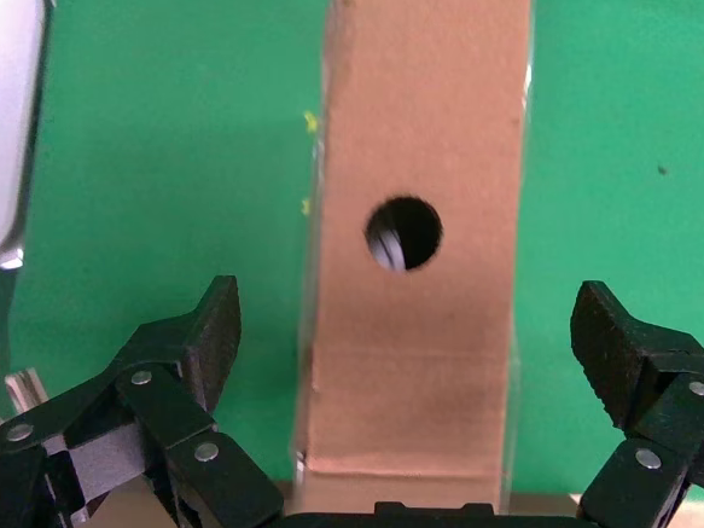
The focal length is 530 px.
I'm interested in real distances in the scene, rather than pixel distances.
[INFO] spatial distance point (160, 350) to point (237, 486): 5 cm
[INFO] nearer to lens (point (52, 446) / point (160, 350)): point (52, 446)
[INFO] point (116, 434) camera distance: 10 cm
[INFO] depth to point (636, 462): 8 cm
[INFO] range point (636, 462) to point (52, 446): 9 cm
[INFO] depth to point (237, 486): 8 cm
